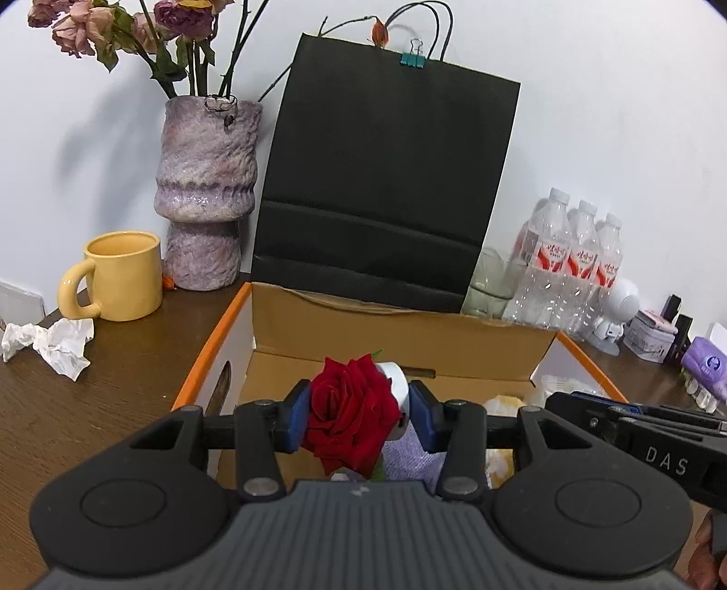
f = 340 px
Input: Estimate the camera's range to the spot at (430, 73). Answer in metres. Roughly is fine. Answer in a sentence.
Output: In this image, the depth of the spot at (430, 73) is roughly 0.30 m.
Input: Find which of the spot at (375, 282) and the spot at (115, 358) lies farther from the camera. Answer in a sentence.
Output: When the spot at (375, 282) and the spot at (115, 358) are compared by camera distance, the farther is the spot at (375, 282).
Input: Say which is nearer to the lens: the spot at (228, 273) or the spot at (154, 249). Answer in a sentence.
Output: Between the spot at (154, 249) and the spot at (228, 273), the nearer to the camera turns out to be the spot at (154, 249).
